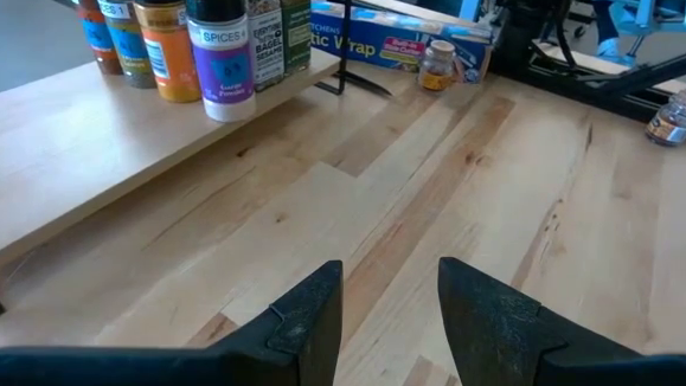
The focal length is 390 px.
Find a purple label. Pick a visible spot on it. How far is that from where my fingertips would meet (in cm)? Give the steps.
Where the fingertips would meet: pixel (386, 277), depth ≈ 11.0 cm
Purple label: pixel (220, 59), depth ≈ 31.1 cm
Forward = object depth − fingertip depth = 31.1 − 11.0 = 20.1 cm
Right of the fingertips ≈ -11.6 cm
Down from the fingertips ≈ -14.2 cm
Straight-line distance = √(forward² + right² + down²) = √(20.1² + (-11.6)² + (-14.2)²) = 27.2 cm
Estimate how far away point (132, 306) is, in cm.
26.8
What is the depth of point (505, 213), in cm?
36.0
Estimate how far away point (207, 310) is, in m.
0.270
